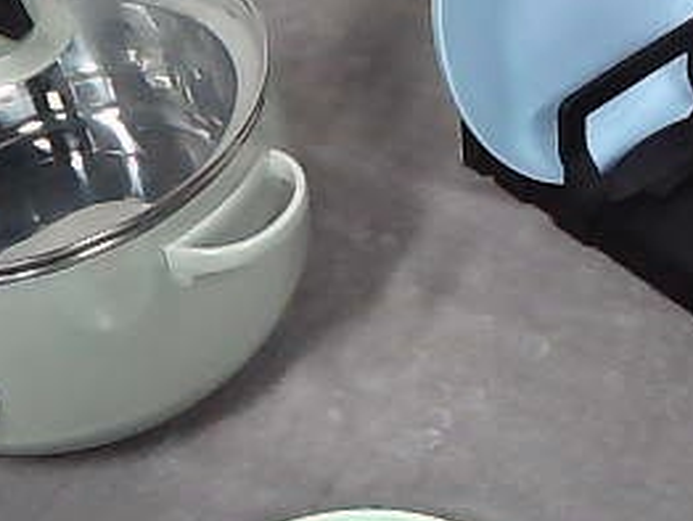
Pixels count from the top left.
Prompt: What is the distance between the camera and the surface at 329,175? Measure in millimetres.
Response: About 692 millimetres from the camera.

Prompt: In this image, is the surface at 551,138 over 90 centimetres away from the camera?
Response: No

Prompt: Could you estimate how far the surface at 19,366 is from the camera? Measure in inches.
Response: It's 19.6 inches away.

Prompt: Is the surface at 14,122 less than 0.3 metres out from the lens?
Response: No

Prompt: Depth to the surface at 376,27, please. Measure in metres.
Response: About 0.786 metres.

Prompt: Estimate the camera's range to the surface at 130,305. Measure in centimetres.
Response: It's 49.6 centimetres away.

